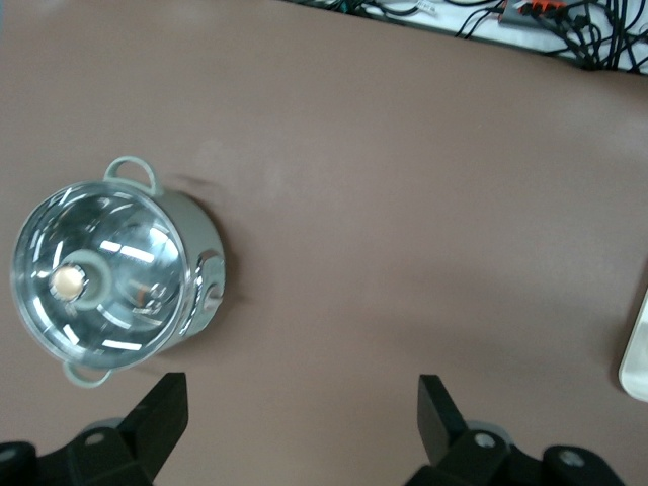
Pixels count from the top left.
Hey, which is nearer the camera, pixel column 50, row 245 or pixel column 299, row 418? Pixel column 50, row 245.
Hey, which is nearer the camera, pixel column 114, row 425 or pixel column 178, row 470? Pixel column 114, row 425.
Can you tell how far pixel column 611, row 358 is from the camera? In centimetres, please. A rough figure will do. 56 centimetres.
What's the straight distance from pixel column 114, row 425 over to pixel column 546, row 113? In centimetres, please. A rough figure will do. 63 centimetres.
